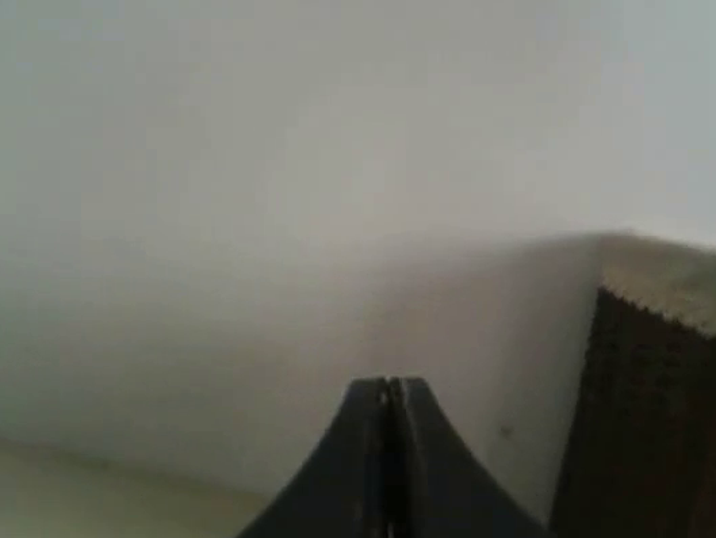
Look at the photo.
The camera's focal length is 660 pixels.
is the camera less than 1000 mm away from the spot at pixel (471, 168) Yes
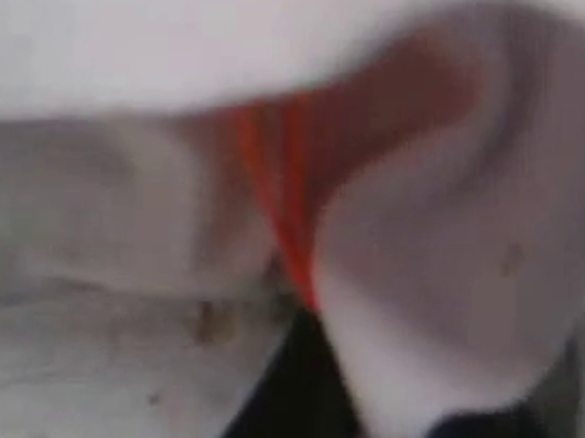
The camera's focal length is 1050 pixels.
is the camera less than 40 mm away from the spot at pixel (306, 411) No
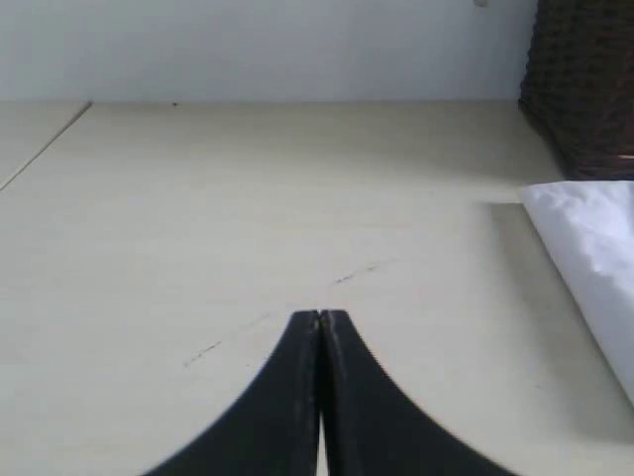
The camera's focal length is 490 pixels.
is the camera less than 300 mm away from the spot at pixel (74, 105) No
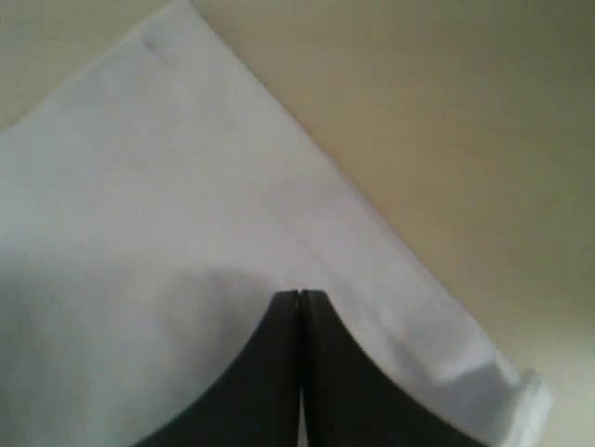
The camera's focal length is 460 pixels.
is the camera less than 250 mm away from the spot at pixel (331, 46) Yes
